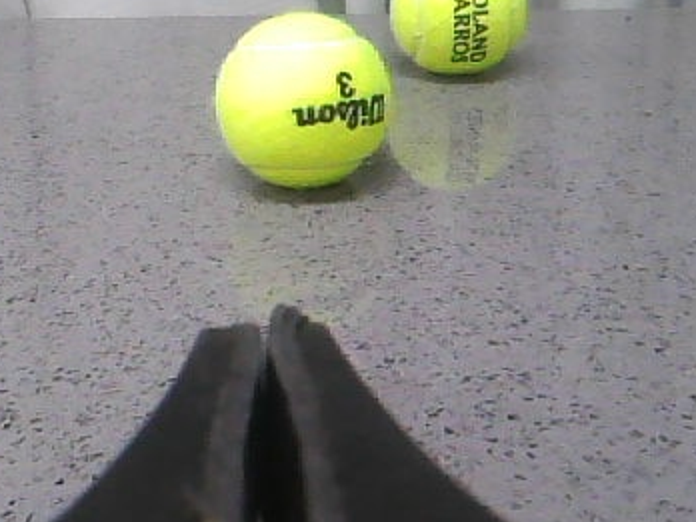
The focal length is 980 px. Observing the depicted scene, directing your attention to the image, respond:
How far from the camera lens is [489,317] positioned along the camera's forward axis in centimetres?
30.7

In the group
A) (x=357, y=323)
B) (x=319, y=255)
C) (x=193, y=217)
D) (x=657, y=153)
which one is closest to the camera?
(x=357, y=323)

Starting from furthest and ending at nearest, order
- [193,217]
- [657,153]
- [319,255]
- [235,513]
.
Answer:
[657,153]
[193,217]
[319,255]
[235,513]

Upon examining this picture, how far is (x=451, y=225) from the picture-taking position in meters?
0.363

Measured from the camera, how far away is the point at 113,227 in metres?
0.363

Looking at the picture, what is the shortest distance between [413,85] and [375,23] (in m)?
0.136

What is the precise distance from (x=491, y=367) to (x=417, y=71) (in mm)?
282

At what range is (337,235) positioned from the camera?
35.5 cm

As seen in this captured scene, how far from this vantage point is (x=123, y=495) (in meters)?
0.080

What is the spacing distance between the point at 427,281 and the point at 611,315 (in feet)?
0.187

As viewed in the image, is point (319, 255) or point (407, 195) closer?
point (319, 255)

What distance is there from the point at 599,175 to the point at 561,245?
6.7 centimetres

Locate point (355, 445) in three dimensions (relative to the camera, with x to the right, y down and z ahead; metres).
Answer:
(0.001, 0.016, 0.090)

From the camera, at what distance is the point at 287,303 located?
31.3 cm

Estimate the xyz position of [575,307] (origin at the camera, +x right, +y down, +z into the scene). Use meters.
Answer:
(0.069, 0.014, 0.312)

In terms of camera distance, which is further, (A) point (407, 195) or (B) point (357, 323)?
(A) point (407, 195)

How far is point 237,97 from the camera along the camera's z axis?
0.359 meters

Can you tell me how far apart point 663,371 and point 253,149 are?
0.529 feet

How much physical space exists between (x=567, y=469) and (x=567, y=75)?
318mm

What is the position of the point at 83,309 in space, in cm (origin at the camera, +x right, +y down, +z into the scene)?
(-8.5, 1.6, 31.1)

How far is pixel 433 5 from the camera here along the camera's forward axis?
0.482 meters

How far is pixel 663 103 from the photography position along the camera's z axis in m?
0.477

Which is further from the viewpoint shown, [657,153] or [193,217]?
[657,153]
